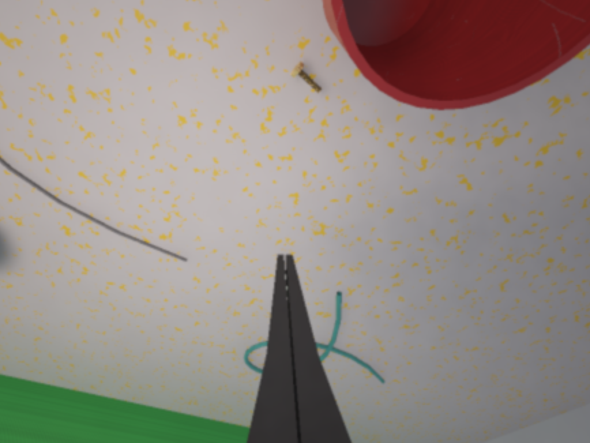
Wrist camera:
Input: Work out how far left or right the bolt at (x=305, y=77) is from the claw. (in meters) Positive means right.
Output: +0.013
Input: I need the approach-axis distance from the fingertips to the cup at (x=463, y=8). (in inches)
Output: 2.0
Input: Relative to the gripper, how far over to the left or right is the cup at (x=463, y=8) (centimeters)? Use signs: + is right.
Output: +7.9
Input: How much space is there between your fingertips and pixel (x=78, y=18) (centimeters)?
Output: 18.1
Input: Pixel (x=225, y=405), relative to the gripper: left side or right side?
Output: left
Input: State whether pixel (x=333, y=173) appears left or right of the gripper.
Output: right
